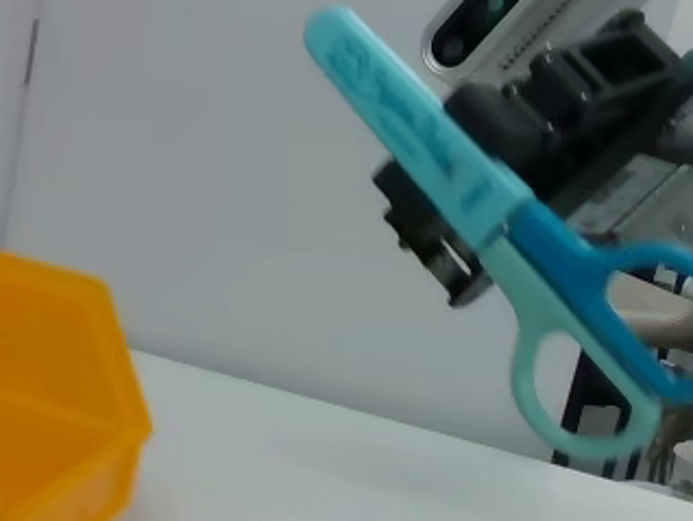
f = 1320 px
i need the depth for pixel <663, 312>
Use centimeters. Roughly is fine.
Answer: 148cm
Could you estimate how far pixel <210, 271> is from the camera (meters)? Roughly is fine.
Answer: 0.90m
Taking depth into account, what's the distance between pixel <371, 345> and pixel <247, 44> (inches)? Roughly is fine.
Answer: 8in
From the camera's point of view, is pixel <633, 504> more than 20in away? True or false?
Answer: true
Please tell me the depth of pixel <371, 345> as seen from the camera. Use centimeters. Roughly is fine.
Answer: 89cm
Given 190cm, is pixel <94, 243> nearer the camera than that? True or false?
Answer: true
